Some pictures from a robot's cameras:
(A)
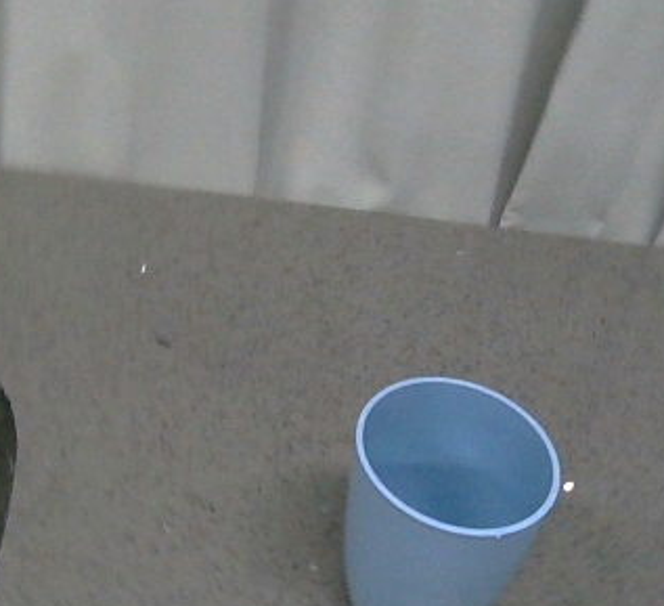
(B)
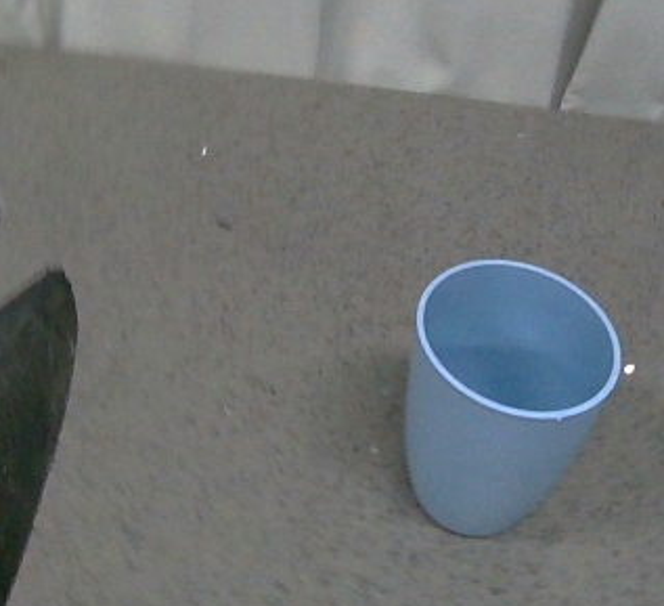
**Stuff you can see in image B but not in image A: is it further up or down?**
Down.

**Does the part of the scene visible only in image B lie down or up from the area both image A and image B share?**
Down.

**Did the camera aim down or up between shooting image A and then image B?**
Down.

